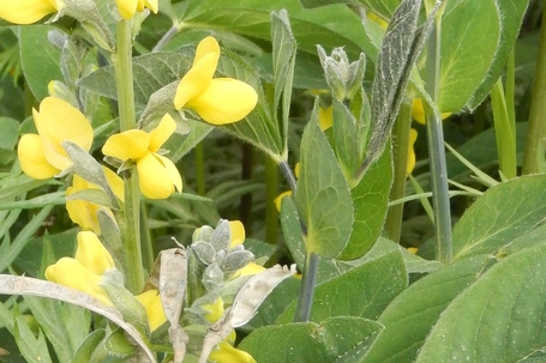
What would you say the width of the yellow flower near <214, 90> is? 1.9 centimeters.
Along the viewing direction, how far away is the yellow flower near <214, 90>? 44.7 centimeters.
